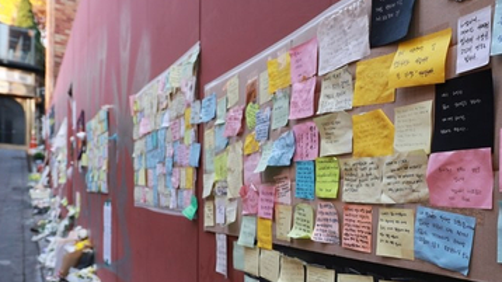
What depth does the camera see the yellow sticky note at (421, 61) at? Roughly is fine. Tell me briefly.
57 cm or so.

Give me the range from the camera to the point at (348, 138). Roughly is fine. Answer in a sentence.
That's 68 cm.

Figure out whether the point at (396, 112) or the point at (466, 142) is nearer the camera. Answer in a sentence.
The point at (466, 142) is closer.

